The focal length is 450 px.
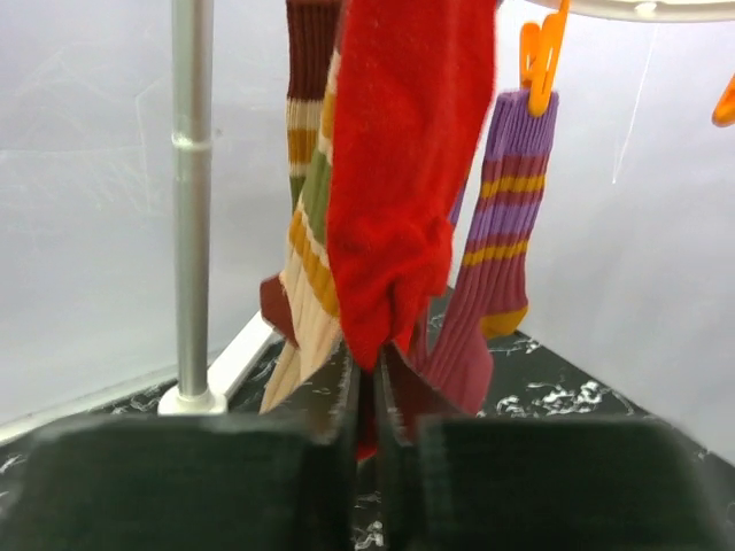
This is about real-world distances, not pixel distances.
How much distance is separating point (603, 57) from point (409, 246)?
0.491 m

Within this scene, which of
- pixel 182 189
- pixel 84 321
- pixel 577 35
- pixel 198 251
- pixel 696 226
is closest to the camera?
pixel 182 189

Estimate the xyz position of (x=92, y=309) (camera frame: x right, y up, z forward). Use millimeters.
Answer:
(-262, -27, 418)

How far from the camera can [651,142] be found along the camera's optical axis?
468mm

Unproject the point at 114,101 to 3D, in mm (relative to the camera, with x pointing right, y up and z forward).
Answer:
(-206, 143, 356)

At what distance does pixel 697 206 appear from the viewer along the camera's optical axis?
17.74 inches

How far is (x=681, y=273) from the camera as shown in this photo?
476 millimetres

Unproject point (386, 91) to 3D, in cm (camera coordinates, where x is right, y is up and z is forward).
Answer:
(0.3, 4.5, 10.6)

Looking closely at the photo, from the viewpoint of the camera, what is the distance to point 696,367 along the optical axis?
0.486 m

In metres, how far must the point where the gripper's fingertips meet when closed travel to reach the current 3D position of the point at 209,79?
0.198

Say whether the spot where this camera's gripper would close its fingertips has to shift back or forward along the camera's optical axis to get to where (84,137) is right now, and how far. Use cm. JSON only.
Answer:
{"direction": "forward", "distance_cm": 20.5}

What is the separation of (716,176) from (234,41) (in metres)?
0.473

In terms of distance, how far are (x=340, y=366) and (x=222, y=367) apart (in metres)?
0.372

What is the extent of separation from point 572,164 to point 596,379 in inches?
10.68

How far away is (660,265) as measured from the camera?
0.488 m

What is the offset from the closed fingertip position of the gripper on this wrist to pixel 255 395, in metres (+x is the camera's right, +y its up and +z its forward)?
(-0.115, -0.095, 0.299)

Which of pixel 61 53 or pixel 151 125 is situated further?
pixel 151 125

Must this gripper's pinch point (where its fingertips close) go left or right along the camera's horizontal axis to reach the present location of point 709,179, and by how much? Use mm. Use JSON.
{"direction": "right", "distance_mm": 335}

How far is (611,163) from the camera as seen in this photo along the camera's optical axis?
50.1cm

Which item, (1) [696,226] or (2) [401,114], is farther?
(1) [696,226]

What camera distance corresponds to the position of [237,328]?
0.535 metres

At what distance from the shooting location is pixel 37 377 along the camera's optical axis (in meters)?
0.414

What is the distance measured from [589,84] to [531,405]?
0.367 meters

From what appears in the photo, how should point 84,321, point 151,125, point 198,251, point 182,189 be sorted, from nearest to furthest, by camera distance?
1. point 182,189
2. point 198,251
3. point 151,125
4. point 84,321

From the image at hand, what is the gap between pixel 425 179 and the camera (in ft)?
0.395

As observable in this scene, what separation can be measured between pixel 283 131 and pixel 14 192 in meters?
0.241

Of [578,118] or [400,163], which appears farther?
[578,118]
